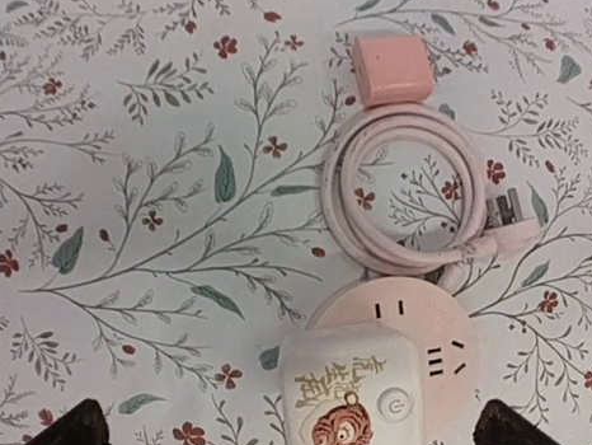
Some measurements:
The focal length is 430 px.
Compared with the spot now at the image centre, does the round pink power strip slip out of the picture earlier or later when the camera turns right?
later
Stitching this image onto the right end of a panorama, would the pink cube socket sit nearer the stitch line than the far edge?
no
